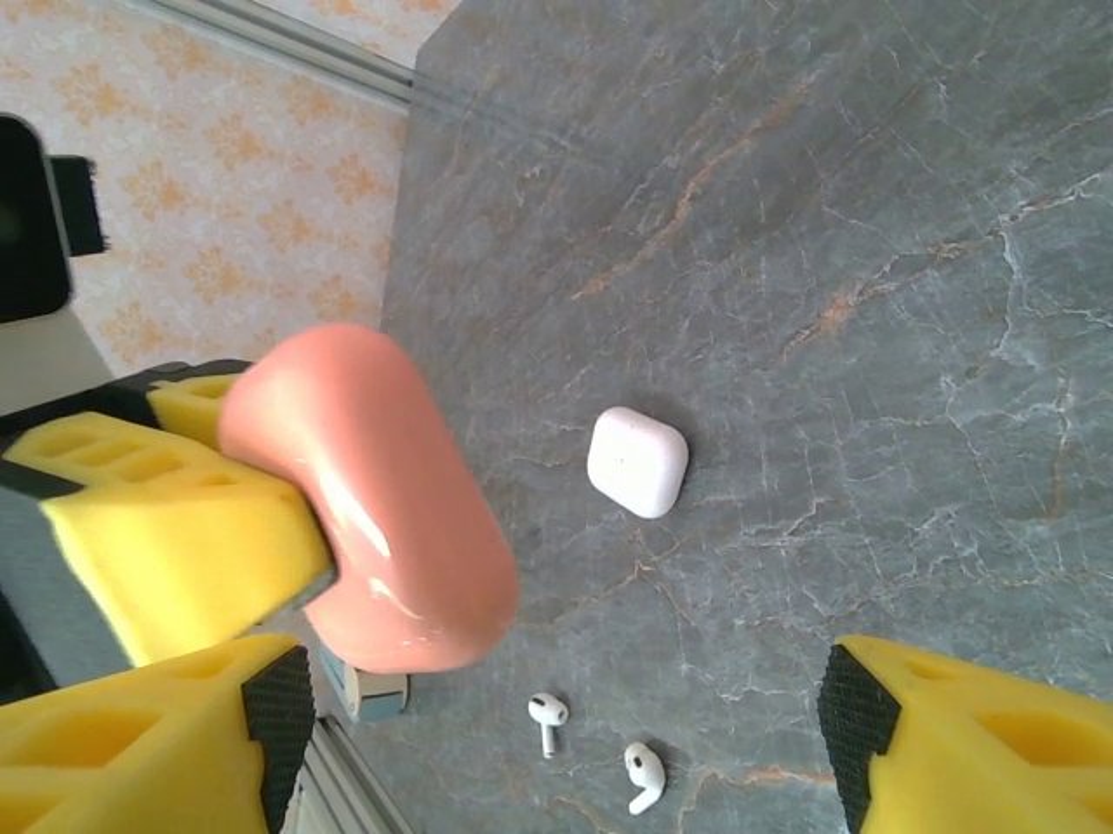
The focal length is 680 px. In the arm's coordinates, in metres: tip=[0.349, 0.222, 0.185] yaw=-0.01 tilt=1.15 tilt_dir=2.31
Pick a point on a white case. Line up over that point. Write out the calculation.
White case: pixel (637, 461)
Where the gripper would land: (1083, 633)
Gap right in the image ≈ -0.157 m
Gap up in the image ≈ 0.071 m
Image right, in the arm's axes = (cos(yaw), sin(yaw)) = (cos(-0.01), sin(-0.01)) = (1.000, -0.010)
Image up, in the arm's axes = (-sin(yaw), cos(yaw)) = (0.010, 1.000)
Move = gap right × image right + gap up × image up = -0.157 × (1.000, -0.010) + 0.071 × (0.010, 1.000) = (-0.156, 0.073) m
Goal = tip + move = (0.349, 0.222) + (-0.156, 0.073) = (0.193, 0.295) m
Distance to move = √((-0.156)² + 0.073²) = 0.172 m
Lined up already (within 0.02 m)? 0.172 ≥ 0.02, so no
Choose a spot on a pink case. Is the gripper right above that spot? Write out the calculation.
Pink case: pixel (374, 504)
Where the gripper would land: (1083, 633)
Gap right in the image ≈ -0.014 m
Gap up in the image ≈ 0.022 m
Image right, in the arm's axes = (cos(yaw), sin(yaw)) = (cos(-0.01), sin(-0.01)) = (1.000, -0.010)
Image up, in the arm's axes = (-sin(yaw), cos(yaw)) = (0.010, 1.000)
Move = gap right × image right + gap up × image up = -0.014 × (1.000, -0.010) + 0.022 × (0.010, 1.000) = (-0.014, 0.022) m
Goal = tip + move = (0.349, 0.222) + (-0.014, 0.022) = (0.335, 0.244) m
Distance to move = √((-0.014)² + 0.022²) = 0.026 m
Lined up (within 0.02 m)? 0.026 ≥ 0.02, so no
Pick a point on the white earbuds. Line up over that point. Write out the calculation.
White earbuds: pixel (548, 716)
Where the gripper would land: (1083, 633)
Gap right in the image ≈ -0.252 m
Gap up in the image ≈ -0.051 m
Image right, in the arm's axes = (cos(yaw), sin(yaw)) = (cos(-0.01), sin(-0.01)) = (1.000, -0.010)
Image up, in the arm's axes = (-sin(yaw), cos(yaw)) = (0.010, 1.000)
Move = gap right × image right + gap up × image up = -0.252 × (1.000, -0.010) + (-0.051) × (0.010, 1.000) = (-0.253, -0.048) m
Goal = tip + move = (0.349, 0.222) + (-0.253, -0.048) = (0.096, 0.174) m
Distance to move = √((-0.253)² + (-0.048)²) = 0.258 m
Lined up already (within 0.02 m)? 0.258 ≥ 0.02, so no
